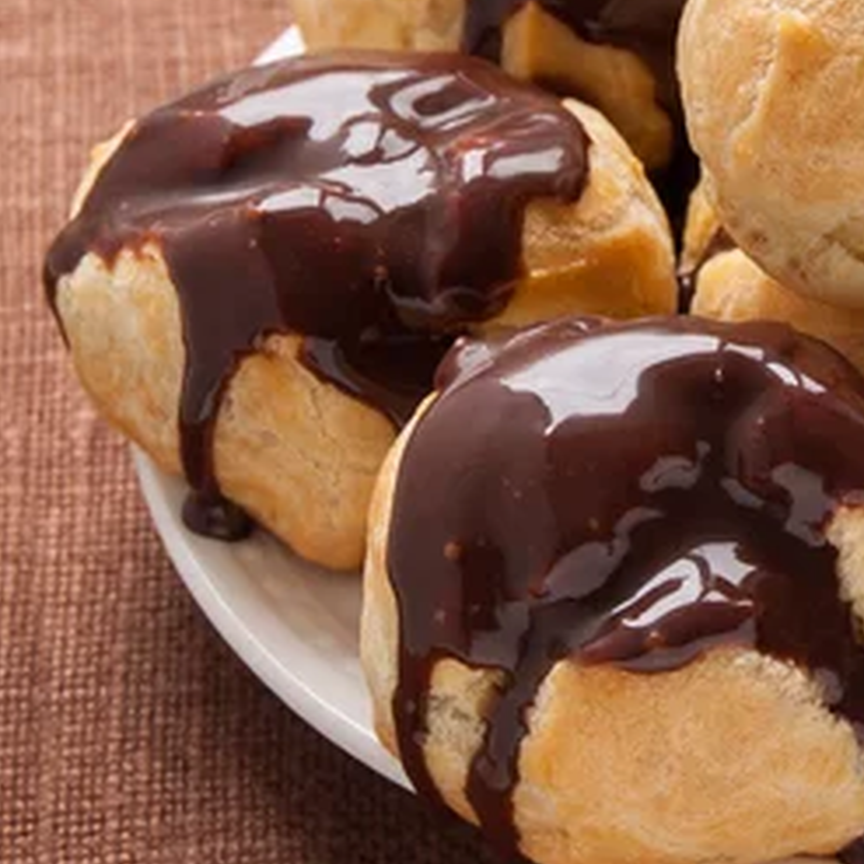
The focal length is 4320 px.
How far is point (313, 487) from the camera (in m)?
0.421
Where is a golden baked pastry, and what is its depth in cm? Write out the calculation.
Location: (334, 271)
Opposite edges: (82, 383), (620, 145)
Size in pixels = sqrt((620 - 82)**2 + (383 - 145)**2) = 588 px
Actual size ~ 5.7 cm
Depth = focal length * actual size / size in pixels = 4320 * 5.7 / 588 = 41.9 cm
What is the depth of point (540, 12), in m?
0.448
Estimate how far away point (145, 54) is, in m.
0.535
